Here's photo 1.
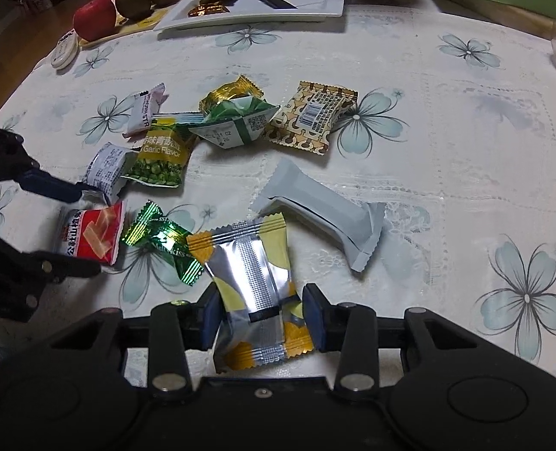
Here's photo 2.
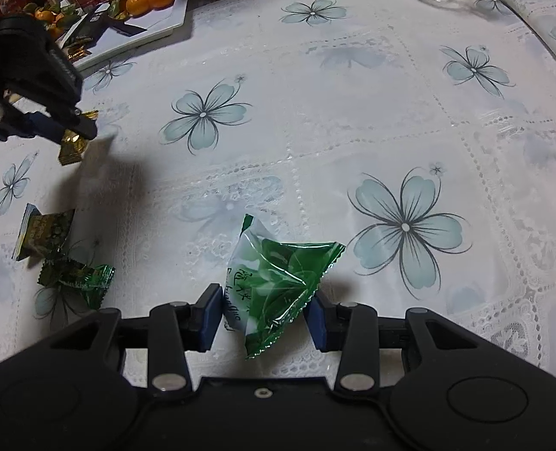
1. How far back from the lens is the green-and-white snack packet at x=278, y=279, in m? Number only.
0.131
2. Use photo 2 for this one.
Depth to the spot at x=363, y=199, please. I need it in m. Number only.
0.198
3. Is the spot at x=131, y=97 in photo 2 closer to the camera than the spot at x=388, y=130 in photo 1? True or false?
false
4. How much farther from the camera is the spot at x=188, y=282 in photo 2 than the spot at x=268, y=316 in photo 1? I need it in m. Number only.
0.055
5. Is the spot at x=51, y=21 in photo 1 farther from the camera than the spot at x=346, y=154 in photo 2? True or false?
true
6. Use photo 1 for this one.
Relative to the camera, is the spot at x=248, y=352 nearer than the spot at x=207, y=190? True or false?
true
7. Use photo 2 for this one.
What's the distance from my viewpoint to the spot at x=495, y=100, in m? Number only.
0.213
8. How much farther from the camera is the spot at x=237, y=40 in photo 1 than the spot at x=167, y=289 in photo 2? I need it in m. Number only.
0.129
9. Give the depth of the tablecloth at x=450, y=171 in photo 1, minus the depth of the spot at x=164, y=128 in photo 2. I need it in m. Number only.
-0.054
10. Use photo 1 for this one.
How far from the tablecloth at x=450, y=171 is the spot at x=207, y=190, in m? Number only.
0.176
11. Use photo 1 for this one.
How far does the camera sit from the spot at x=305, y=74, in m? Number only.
0.274
